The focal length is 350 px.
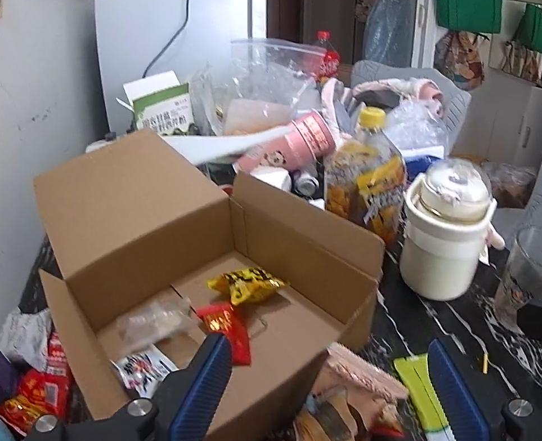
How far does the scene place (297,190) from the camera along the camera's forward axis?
1.993 feet

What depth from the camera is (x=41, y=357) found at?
31.6 cm

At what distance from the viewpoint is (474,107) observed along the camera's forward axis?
1920mm

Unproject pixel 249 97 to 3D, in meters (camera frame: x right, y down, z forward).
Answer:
(-0.048, -0.241, 0.652)

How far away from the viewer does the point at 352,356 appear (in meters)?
0.23

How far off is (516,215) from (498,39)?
1318mm

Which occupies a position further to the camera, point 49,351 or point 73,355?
point 49,351

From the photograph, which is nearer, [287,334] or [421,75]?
[287,334]

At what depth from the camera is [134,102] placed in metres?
0.61

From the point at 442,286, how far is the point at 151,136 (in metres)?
0.50

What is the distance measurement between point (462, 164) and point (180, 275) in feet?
1.21

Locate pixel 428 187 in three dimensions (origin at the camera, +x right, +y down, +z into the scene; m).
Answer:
(0.164, -0.037, 0.335)

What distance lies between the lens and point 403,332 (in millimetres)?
349

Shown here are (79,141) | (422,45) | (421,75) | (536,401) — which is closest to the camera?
(536,401)

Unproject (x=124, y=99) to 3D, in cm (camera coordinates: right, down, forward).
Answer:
(-45.0, -36.5, 93.5)

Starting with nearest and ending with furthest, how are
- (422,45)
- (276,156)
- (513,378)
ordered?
(513,378), (276,156), (422,45)

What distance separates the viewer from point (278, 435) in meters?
0.26

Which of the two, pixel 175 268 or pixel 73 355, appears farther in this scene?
pixel 175 268

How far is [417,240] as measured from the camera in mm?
353

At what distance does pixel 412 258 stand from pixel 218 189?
0.26 metres

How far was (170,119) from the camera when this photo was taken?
68.1cm

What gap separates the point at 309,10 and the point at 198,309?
371.6cm

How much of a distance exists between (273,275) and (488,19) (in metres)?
2.04
